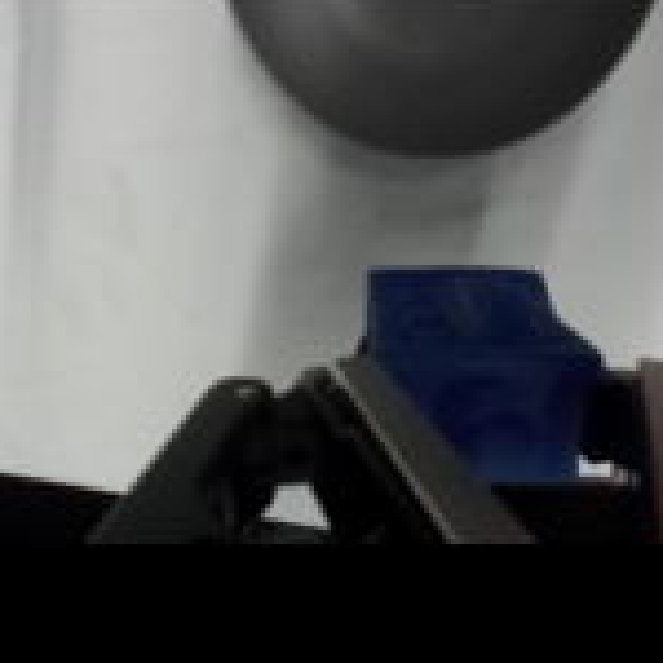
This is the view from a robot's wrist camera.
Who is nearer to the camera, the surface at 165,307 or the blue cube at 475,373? blue cube at 475,373
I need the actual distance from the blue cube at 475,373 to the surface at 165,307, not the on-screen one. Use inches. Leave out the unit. 9.0
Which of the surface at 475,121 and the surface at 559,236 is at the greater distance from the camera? surface at 559,236
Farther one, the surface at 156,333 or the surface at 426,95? surface at 156,333
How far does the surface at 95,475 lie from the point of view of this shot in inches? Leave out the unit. 14.1
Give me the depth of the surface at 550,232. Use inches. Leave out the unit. 11.4
